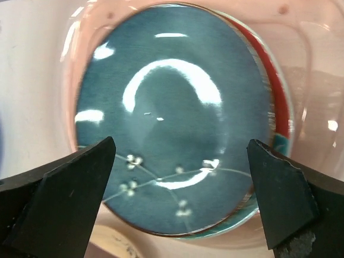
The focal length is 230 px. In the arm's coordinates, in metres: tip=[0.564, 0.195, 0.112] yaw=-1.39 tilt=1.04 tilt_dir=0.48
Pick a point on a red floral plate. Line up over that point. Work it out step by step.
Red floral plate: pixel (274, 91)
Going straight down, the gripper lands at: (214, 143)
Error right in the image ≈ 0.052 m
Error up in the image ≈ 0.039 m
Image right, in the arm's axes = (cos(yaw), sin(yaw)) = (cos(-1.39), sin(-1.39)) = (0.180, -0.984)
Image up, in the arm's axes = (-sin(yaw), cos(yaw)) = (0.984, 0.180)
Move = error right * image right + error up * image up = 0.052 * (0.180, -0.984) + 0.039 * (0.984, 0.180) = (0.048, -0.044) m
Goal = tip + move = (0.564, 0.195) + (0.048, -0.044) = (0.612, 0.151) m
Distance to move = sqrt(0.048^2 + (-0.044)^2) = 0.065 m
Lined up before the move (within 0.02 m)? 0.065 >= 0.02, so no
